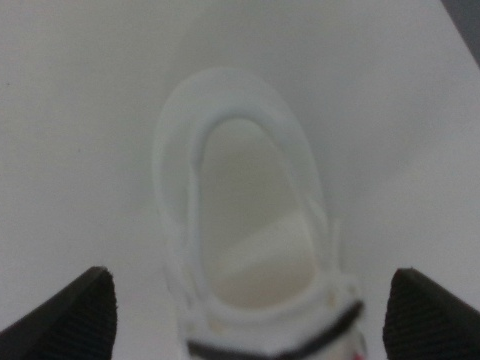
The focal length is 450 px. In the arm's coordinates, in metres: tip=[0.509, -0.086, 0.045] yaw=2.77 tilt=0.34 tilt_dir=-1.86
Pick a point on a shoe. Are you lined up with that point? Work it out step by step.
Shoe: at (243, 201)
Going straight down, the gripper lands at: (250, 271)
Offset right in the image ≈ -0.003 m
Offset up in the image ≈ 0.024 m
Image right, in the arm's axes = (cos(yaw), sin(yaw)) = (cos(2.77), sin(2.77)) = (-0.932, 0.363)
Image up, in the arm's axes = (-sin(yaw), cos(yaw)) = (-0.363, -0.932)
Move = offset right × image right + offset up × image up = -0.003 × (-0.932, 0.363) + 0.024 × (-0.363, -0.932) = (-0.006, -0.023) m
New position = tip + move = (0.509, -0.086) + (-0.006, -0.023) = (0.503, -0.109) m
Length of the move = √((-0.006)² + (-0.023)²) = 0.024 m
Lined up (within 0.02 m)? 0.024 ≥ 0.02, so no
